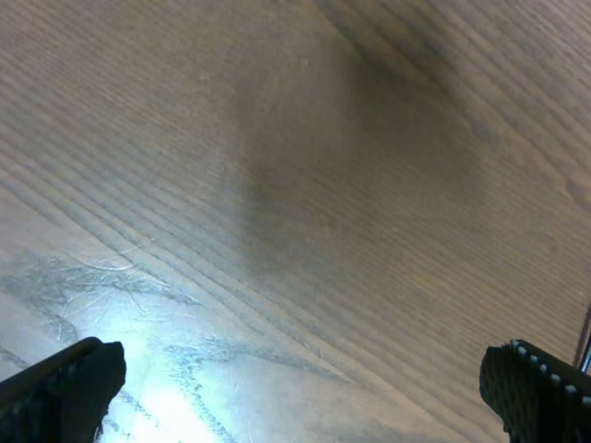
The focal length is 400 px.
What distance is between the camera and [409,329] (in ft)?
0.842

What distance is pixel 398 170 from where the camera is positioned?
256 millimetres

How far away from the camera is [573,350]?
27.3 cm

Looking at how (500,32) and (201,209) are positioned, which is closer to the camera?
(201,209)

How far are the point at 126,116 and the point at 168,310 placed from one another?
0.380ft

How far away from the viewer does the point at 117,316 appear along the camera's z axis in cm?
23.2

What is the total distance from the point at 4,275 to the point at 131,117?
113 millimetres

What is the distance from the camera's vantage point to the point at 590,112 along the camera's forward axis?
27.6 cm

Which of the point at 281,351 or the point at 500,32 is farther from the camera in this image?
the point at 500,32

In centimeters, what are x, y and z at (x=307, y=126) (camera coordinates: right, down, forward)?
(0.7, -5.9, 24.8)

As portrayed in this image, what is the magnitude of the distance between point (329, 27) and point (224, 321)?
193 millimetres

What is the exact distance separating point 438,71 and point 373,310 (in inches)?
6.37

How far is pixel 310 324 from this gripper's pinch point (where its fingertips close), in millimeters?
156

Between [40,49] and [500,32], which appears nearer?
[40,49]

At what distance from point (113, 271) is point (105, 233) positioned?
2.3 cm

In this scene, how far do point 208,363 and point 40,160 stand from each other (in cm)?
15.1

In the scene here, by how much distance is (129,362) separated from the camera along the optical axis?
234 millimetres

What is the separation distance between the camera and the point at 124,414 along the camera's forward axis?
0.765ft

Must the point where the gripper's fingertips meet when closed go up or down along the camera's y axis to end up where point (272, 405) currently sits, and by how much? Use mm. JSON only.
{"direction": "down", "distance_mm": 79}

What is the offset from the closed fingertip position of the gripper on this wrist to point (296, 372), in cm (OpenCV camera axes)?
(-0.1, 5.9, 15.1)

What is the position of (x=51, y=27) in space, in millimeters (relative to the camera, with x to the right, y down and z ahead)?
(-138, -110, 228)

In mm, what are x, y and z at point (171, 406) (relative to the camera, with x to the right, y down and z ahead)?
(-73, 110, 237)

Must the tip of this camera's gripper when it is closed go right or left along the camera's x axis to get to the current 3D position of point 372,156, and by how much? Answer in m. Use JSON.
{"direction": "right", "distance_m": 0.048}

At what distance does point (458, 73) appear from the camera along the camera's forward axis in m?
0.262

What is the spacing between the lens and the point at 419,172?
25.8 centimetres
